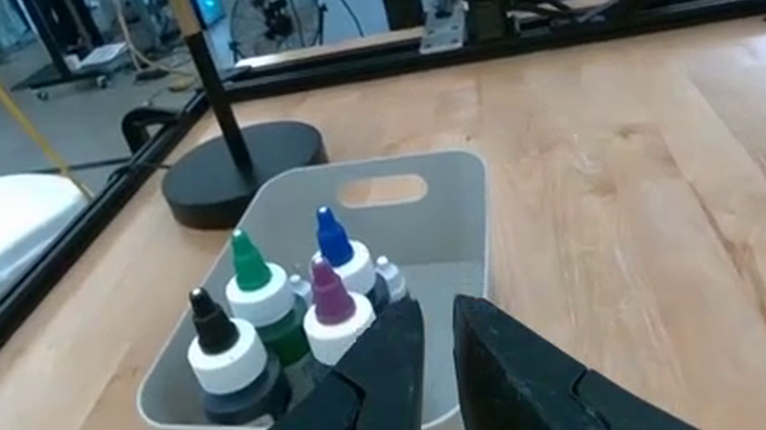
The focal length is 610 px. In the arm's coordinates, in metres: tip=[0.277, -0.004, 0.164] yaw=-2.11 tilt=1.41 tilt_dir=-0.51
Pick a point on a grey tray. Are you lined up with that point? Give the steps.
Grey tray: at (431, 198)
Going straight down, the gripper lands: below the picture
Offset right in the picture ≈ 0.002 m
Offset up in the picture ≈ 0.244 m
Picture right, in the arm's axes = (cos(yaw), sin(yaw)) = (cos(-2.11), sin(-2.11)) = (-0.513, -0.858)
Picture up, in the arm's axes = (-sin(yaw), cos(yaw)) = (0.858, -0.513)
Move = offset right × picture right + offset up × picture up = 0.002 × (-0.513, -0.858) + 0.244 × (0.858, -0.513) = (0.208, -0.127) m
New position = tip + move = (0.277, -0.004) + (0.208, -0.127) = (0.485, -0.131) m
Length of the move = √(0.208² + (-0.127)²) = 0.244 m
Lined up (within 0.02 m)? 0.244 ≥ 0.02, so no
